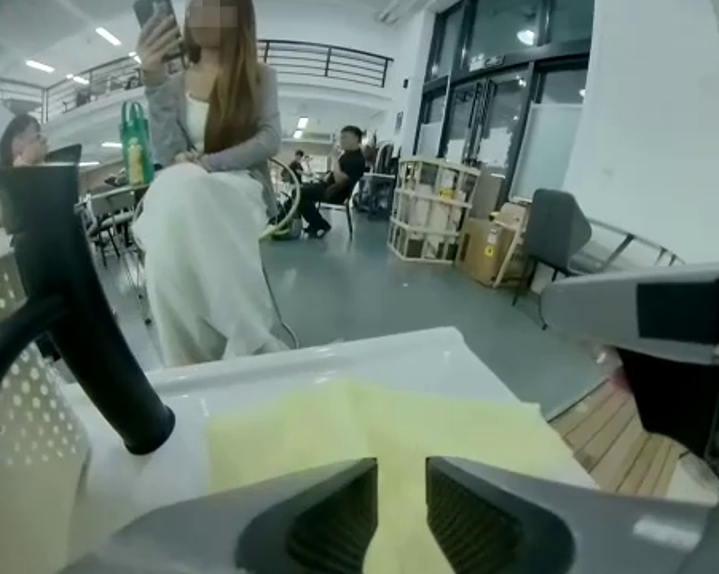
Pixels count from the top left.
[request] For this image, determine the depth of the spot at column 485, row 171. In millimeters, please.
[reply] It's about 2784mm away.
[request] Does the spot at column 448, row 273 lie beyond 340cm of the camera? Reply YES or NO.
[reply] NO
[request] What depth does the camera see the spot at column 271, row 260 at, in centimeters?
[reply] 198.6cm from the camera.
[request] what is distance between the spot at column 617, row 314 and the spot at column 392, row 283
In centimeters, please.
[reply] roughly 164.5cm
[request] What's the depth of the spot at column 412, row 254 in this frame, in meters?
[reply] 2.139m or so.
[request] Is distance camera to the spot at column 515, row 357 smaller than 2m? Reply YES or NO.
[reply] YES
